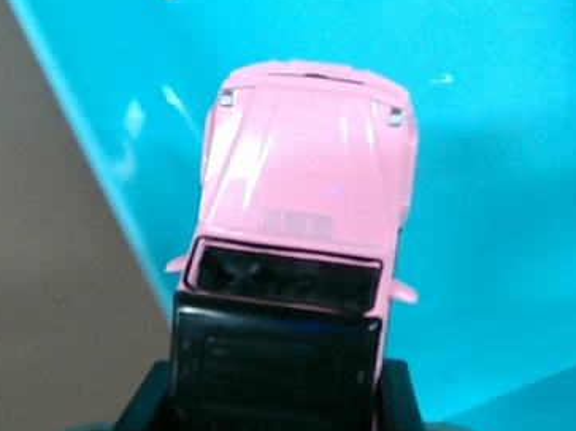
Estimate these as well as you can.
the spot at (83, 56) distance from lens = 0.227 metres
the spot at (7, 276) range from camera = 0.311 metres
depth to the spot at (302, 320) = 0.135 metres
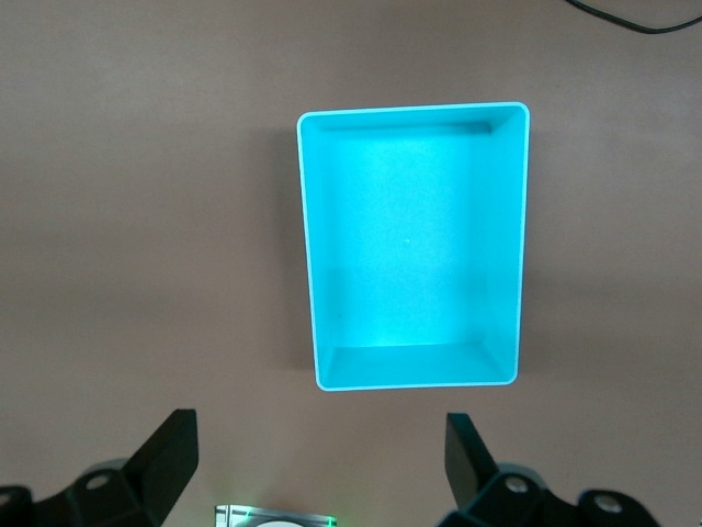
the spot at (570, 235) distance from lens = 0.568 metres
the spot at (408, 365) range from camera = 0.546 metres
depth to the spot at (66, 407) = 0.640 metres
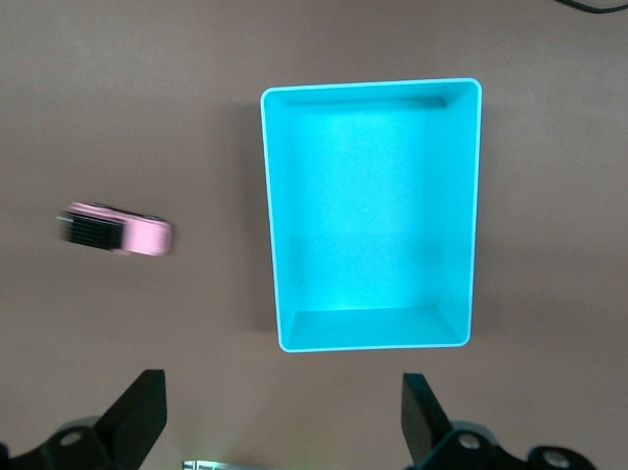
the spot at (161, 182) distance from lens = 0.569 metres
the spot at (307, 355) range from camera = 0.629 metres
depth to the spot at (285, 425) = 0.659 metres
